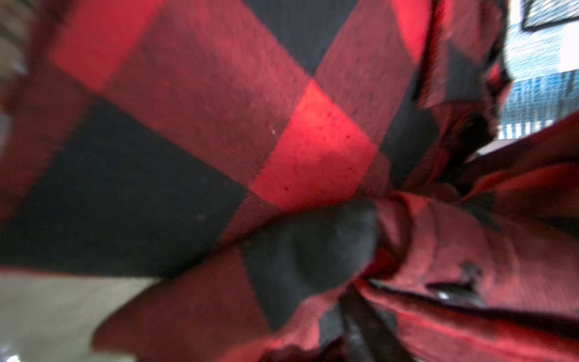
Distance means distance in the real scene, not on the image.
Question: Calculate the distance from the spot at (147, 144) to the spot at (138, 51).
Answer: I get 16 millimeters.

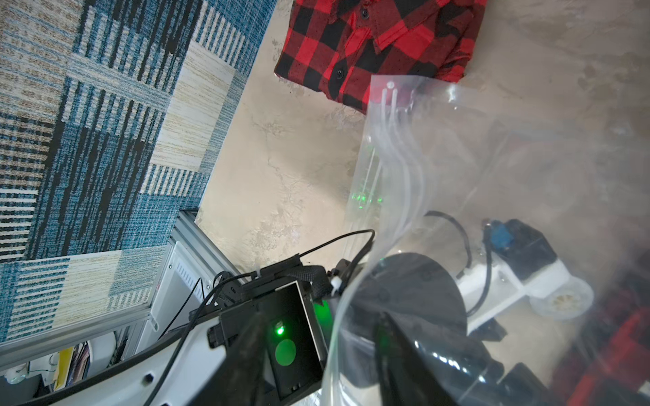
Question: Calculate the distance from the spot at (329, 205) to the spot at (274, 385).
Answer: I get 287 millimeters.

